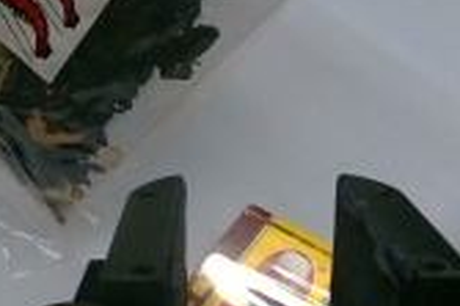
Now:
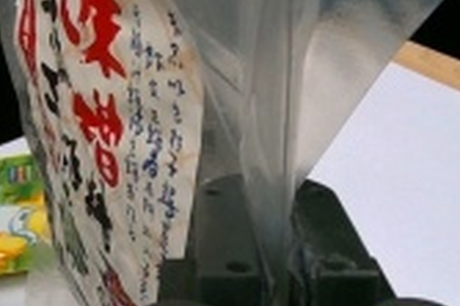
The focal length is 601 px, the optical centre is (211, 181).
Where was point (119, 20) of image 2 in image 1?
out of view
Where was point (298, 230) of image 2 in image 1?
on the gripper
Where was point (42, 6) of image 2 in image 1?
out of view
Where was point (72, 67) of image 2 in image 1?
out of view
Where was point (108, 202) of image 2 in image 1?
moved
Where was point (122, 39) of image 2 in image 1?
out of view
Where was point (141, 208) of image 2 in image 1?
moved
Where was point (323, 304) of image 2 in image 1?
on the gripper
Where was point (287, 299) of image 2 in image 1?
on the gripper
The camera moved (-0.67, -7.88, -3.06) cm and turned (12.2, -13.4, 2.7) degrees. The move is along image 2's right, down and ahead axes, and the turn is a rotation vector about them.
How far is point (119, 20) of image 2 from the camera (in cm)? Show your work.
Same point in image 1: out of view, so can't triangulate
Depth ≈ 10.9 cm
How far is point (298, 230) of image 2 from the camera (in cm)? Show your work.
Same point in image 1: it moves with the camera, so can't triangulate
Depth ≈ 8.8 cm
